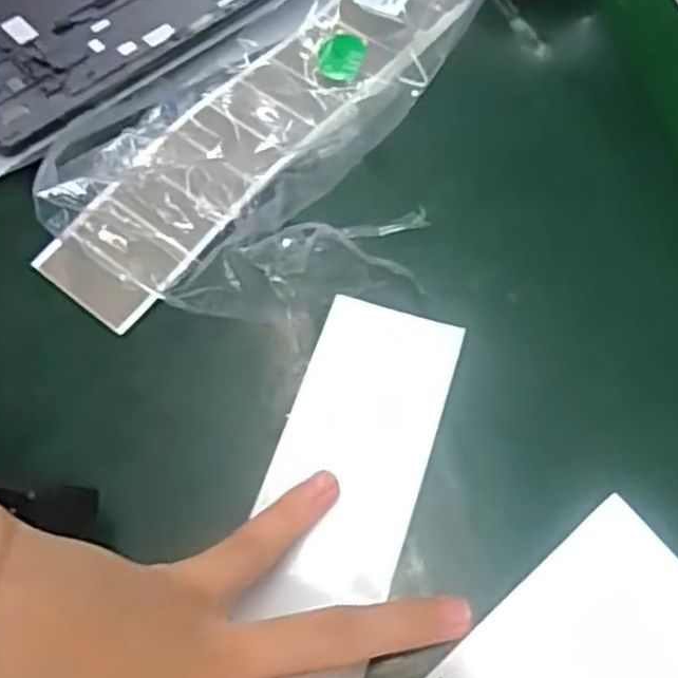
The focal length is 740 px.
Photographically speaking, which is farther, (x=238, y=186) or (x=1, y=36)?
(x=1, y=36)

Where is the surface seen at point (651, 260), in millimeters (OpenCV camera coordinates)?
(136, -34, 309)

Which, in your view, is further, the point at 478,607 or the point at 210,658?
the point at 478,607

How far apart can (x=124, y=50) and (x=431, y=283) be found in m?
0.196

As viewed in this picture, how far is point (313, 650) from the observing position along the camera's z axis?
0.773 feet

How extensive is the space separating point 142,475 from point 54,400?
0.155 ft

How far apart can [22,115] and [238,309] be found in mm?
148

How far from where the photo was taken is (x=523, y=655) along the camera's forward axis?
0.916 ft

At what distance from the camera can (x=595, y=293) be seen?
306mm

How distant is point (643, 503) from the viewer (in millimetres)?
269

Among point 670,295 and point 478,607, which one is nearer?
point 478,607

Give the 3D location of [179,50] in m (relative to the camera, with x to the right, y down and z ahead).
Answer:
(-0.077, -0.141, 0.359)

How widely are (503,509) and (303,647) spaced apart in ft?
0.275

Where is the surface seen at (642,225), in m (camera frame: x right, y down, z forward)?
(0.136, -0.051, 0.314)

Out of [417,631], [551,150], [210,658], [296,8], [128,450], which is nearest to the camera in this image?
[210,658]

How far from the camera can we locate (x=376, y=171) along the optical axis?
1.207ft

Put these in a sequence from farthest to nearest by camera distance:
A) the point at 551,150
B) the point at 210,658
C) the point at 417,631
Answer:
1. the point at 551,150
2. the point at 417,631
3. the point at 210,658

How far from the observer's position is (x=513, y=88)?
34.6 centimetres

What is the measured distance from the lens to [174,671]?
0.216 metres

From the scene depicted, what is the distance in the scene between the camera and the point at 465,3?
359mm

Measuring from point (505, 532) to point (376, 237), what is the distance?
0.127 metres

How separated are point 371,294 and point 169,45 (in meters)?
0.165

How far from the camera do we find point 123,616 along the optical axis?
8.64 inches
